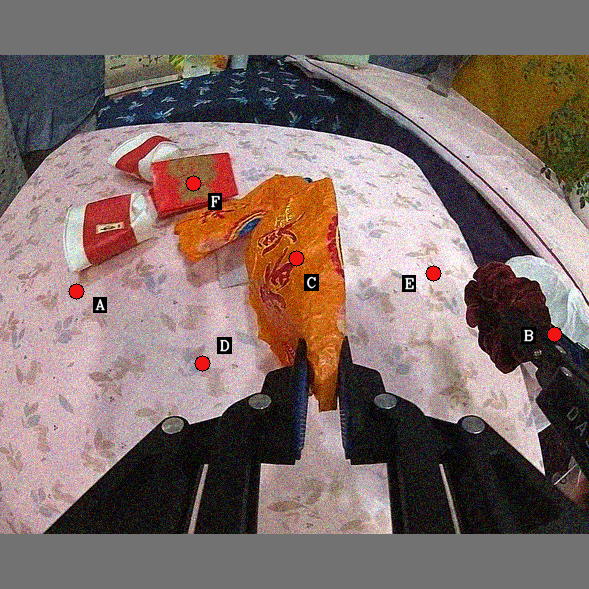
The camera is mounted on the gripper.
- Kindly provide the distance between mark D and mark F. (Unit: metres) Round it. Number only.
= 0.18
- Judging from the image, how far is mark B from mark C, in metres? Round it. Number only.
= 0.16
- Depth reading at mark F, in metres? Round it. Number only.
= 0.26
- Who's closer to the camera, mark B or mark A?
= mark B
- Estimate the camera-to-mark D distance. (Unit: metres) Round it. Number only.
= 0.21
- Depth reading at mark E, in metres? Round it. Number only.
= 0.29
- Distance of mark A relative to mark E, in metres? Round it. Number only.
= 0.37
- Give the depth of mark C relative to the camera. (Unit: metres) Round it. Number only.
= 0.13
